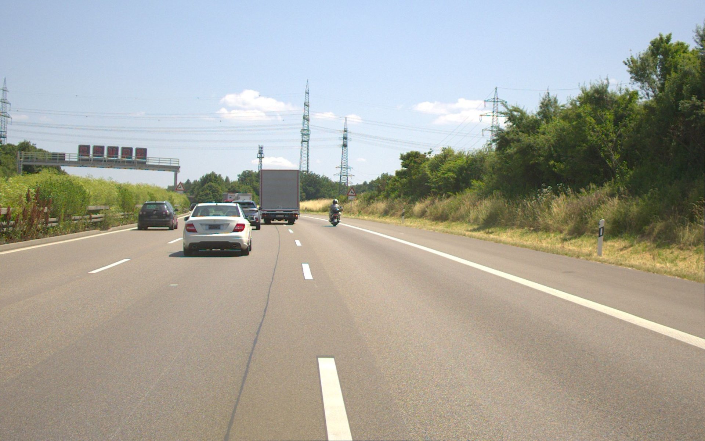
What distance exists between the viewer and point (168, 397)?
9.75 metres

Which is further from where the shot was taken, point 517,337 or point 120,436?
point 517,337

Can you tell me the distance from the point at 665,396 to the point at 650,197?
35790 mm

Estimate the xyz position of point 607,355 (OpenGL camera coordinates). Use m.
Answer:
(2.60, -1.39, -12.69)

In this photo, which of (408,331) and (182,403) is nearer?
(182,403)

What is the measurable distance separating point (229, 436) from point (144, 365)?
12.0 ft

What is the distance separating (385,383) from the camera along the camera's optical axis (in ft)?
34.6

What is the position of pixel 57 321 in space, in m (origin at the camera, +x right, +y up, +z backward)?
(-3.66, -1.30, -15.73)

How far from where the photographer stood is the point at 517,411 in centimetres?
924

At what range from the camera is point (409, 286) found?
885 inches

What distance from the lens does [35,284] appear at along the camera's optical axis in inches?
878

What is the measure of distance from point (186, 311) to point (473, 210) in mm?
63120

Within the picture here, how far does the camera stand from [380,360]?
11983 millimetres

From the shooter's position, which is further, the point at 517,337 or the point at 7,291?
the point at 7,291

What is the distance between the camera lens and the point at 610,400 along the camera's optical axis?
9.78 metres

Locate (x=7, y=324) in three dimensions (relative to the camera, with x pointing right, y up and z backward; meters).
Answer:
(-4.14, -1.31, -15.23)

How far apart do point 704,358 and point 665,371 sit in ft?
3.12

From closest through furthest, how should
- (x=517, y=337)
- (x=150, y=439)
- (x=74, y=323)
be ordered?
1. (x=150, y=439)
2. (x=517, y=337)
3. (x=74, y=323)

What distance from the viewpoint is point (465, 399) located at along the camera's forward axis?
9.70 m

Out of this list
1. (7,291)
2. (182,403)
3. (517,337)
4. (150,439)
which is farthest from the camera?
(7,291)

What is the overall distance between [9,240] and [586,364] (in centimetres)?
2898

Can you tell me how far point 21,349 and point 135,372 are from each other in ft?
7.15

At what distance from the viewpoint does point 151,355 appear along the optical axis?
12.4m
